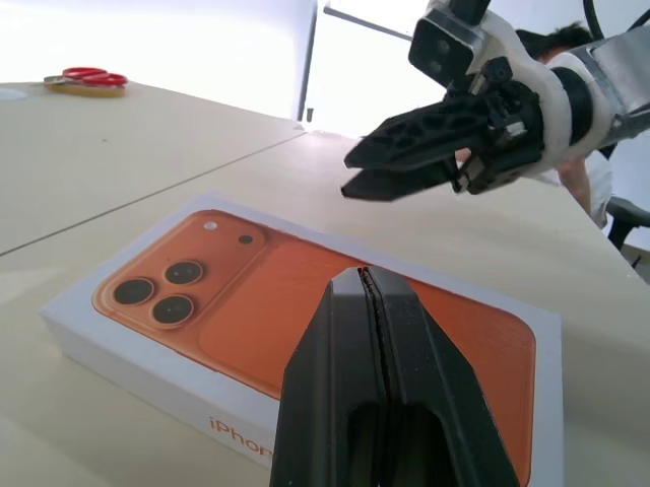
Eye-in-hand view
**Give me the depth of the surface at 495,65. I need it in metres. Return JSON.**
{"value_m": 0.205}

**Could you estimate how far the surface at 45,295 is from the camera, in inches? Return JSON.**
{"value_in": 7.7}

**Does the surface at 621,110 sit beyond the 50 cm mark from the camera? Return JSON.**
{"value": false}

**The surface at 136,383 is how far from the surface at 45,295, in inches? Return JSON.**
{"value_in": 3.5}

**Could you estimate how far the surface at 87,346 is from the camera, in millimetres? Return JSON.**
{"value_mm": 146}

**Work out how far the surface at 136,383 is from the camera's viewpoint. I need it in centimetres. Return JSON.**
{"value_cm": 14.5}

